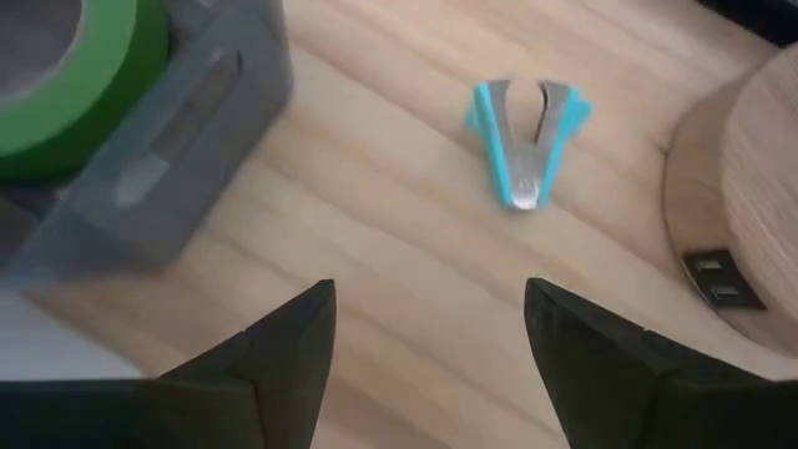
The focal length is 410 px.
In the photo, is the teal staple remover at column 525, row 161 right or left of the green tape at column 59, row 122?
Right.

Should the gripper move down or up in the image if it needs to close in on the green tape at column 59, row 122?
Up.

do the fingertips overshoot the teal staple remover at column 525, row 161 when the gripper goes 6 centimeters forward? (yes/no)
No.

